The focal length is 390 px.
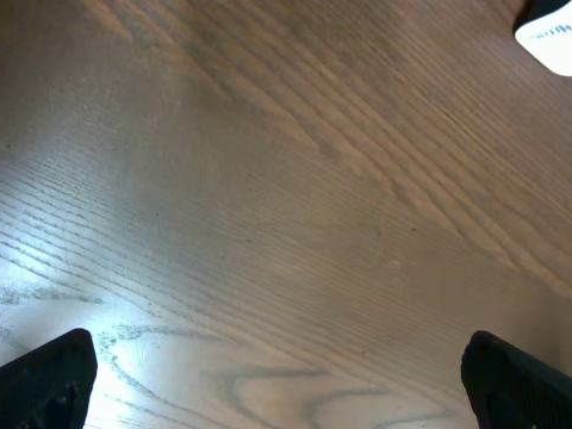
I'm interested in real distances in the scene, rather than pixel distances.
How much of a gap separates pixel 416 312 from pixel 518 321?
151mm

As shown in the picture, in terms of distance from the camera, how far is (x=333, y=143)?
0.326 m

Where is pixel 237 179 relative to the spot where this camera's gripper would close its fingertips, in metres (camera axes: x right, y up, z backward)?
(-0.035, 0.062, -0.211)

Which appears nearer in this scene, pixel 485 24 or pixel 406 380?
pixel 485 24

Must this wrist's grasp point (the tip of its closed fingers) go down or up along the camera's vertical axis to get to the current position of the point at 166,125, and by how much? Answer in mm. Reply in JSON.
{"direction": "up", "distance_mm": 99}

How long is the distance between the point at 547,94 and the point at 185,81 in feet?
1.160

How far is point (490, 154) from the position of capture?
38.4 centimetres

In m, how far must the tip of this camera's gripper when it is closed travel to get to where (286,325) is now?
0.266

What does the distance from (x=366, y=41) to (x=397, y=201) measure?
0.142 metres

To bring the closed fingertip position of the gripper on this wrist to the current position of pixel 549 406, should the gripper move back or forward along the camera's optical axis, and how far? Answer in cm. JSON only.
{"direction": "back", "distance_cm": 2.8}

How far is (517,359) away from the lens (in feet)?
0.254

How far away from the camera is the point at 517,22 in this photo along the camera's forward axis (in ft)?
1.177

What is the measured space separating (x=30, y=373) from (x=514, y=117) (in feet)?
1.419

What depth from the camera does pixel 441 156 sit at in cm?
36.5

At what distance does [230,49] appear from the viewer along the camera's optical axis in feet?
0.926

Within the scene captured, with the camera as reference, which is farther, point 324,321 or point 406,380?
point 406,380

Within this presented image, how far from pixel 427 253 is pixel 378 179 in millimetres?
98

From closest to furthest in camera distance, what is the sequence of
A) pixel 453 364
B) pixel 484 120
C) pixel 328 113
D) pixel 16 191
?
pixel 16 191 < pixel 328 113 < pixel 484 120 < pixel 453 364

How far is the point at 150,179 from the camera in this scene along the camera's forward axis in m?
0.285

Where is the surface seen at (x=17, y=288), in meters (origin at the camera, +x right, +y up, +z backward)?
(-0.193, -0.054, -0.271)

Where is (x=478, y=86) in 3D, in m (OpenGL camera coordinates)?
(0.178, 0.119, -0.360)

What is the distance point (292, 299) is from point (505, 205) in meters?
0.246

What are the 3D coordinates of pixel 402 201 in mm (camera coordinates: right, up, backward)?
(108, 12, -363)

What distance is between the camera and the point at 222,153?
11.72 inches

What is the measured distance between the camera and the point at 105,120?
0.266m

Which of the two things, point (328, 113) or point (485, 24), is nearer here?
point (328, 113)

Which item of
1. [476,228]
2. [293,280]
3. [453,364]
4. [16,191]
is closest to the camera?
[16,191]
